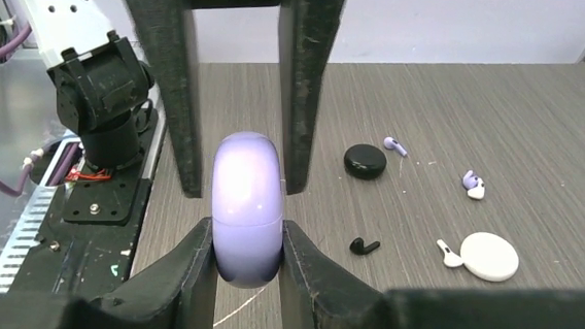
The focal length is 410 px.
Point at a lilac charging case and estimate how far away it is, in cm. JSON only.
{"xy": [246, 194], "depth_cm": 10.9}
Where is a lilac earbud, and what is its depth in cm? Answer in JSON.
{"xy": [390, 143], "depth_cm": 50.1}
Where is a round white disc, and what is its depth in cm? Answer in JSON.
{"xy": [489, 256], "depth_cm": 37.3}
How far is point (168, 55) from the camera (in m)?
0.112
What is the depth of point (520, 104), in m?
0.575
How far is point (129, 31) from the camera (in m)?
0.694
